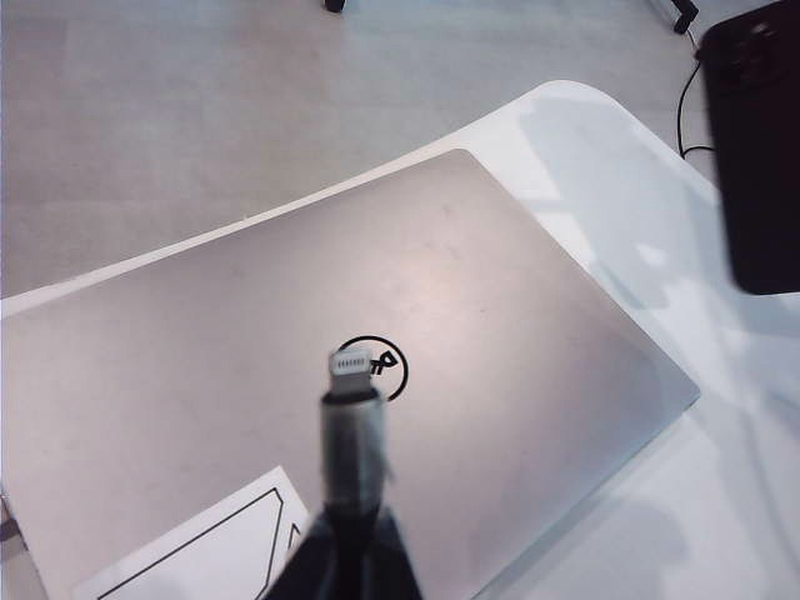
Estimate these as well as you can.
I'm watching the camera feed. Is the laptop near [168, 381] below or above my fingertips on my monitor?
above

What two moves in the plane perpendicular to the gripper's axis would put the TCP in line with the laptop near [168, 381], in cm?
10.8 left, then 8.6 down

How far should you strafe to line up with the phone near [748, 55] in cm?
19.8 right

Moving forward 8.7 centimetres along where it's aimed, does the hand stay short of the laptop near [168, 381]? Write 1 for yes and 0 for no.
1

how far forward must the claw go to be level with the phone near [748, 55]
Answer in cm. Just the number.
28.8

